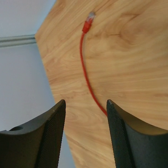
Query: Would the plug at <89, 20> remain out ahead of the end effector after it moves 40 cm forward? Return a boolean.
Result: False
